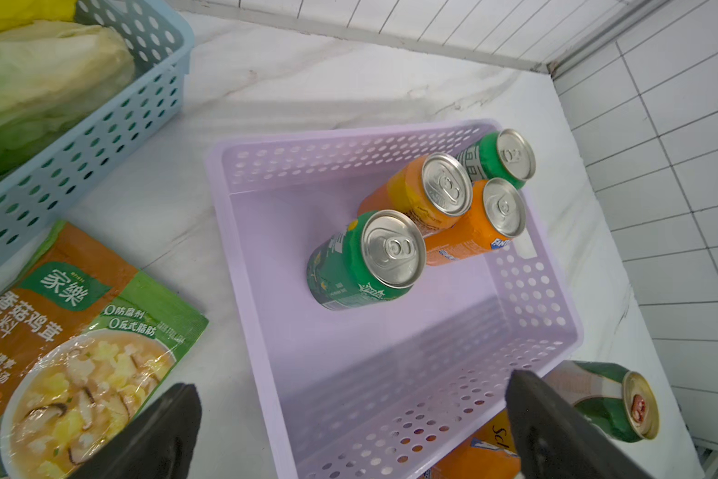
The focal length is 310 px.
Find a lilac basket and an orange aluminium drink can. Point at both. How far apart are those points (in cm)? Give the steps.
Lilac basket: at (379, 382), depth ≈ 31.1 cm
Orange aluminium drink can: at (428, 190), depth ≈ 25.8 cm
Gap across the image ≈ 17.9 cm
Depth gap = 31.1 − 25.8 = 5.3 cm
Distance = √(gap across the image² + depth gap²) = √(17.9² + 5.3²) = 18.7 cm
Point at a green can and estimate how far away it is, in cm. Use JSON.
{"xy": [364, 267], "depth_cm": 21.4}
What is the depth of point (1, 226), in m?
0.18
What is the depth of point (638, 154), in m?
0.56
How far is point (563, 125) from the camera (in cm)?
61.4
